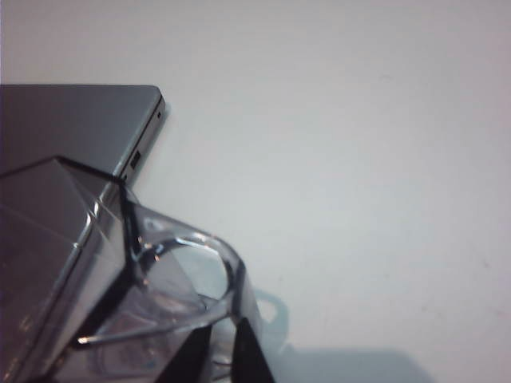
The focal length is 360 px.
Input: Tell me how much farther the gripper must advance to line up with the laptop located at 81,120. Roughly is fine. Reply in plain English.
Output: Approximately 20 cm.
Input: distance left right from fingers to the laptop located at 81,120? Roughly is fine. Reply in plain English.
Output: Looks like 13 cm left.
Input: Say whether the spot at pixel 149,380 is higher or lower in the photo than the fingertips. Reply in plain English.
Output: In the photo, the spot at pixel 149,380 appears lower than the fingertips.
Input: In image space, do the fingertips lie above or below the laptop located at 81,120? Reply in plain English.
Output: The fingertips appear below the laptop located at 81,120 in the camera image.
